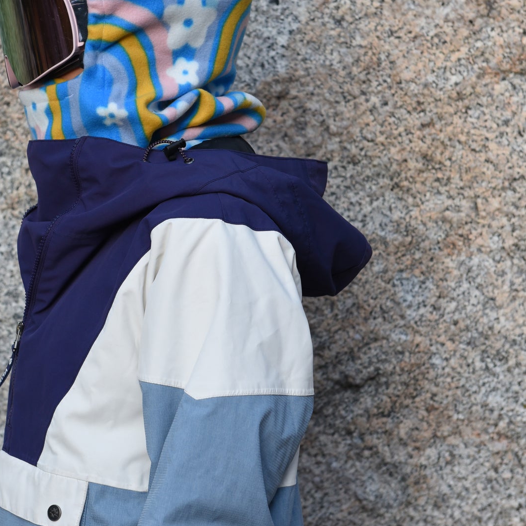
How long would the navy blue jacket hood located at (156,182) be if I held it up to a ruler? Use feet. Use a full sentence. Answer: Taking its longest dimension, the navy blue jacket hood located at (156,182) measures about 1.2 feet.
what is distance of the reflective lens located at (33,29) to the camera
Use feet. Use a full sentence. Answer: Measured from the camera, the reflective lens located at (33,29) is 4.5 feet away.
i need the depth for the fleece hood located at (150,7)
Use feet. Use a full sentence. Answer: Relative to the camera, the fleece hood located at (150,7) sits at a depth of 4.3 feet.
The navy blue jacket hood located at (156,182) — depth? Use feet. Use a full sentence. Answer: Relative to the camera, the navy blue jacket hood located at (156,182) sits at a depth of 4.1 feet.
